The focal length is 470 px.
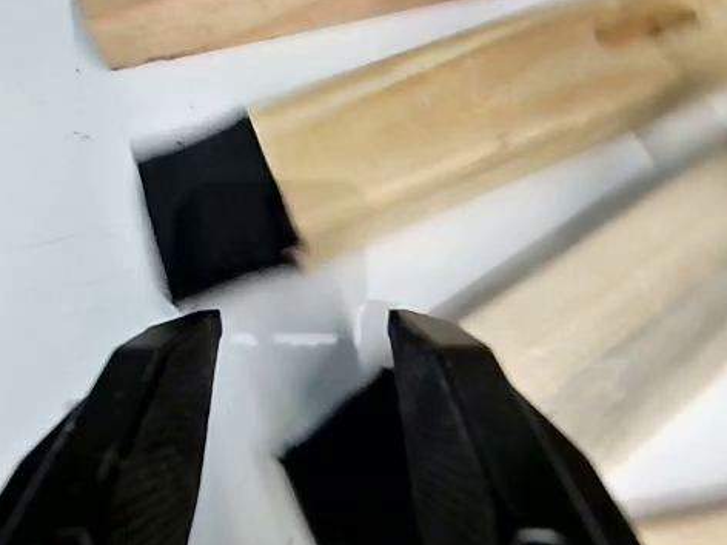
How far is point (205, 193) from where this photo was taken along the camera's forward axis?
111mm

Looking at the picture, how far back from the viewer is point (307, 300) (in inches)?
4.56

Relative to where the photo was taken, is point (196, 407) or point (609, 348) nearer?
point (196, 407)

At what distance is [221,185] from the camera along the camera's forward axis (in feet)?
0.363

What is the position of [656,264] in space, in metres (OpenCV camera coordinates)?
(0.071, -0.002, 0.122)

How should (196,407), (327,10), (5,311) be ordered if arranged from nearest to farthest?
(196,407)
(5,311)
(327,10)

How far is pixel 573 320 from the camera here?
0.115 metres

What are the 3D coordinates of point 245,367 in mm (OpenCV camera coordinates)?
(-28, 23, 108)

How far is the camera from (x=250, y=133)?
0.113 metres

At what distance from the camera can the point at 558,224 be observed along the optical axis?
0.427ft

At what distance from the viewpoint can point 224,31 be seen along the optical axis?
13.9 cm

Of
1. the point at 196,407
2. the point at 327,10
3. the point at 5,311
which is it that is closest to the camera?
the point at 196,407

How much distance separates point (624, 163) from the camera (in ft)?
0.460

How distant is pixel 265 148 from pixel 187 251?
31 millimetres

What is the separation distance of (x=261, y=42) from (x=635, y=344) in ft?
0.435

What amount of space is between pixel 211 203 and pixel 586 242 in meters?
0.094

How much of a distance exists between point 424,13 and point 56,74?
113mm

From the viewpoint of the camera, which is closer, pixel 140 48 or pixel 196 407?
pixel 196 407

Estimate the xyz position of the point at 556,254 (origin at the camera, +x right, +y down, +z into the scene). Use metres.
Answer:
(0.049, -0.004, 0.125)

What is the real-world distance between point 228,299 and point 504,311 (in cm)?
6.7

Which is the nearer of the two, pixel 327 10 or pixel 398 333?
pixel 398 333

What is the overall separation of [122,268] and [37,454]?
66mm

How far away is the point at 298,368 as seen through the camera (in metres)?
0.109
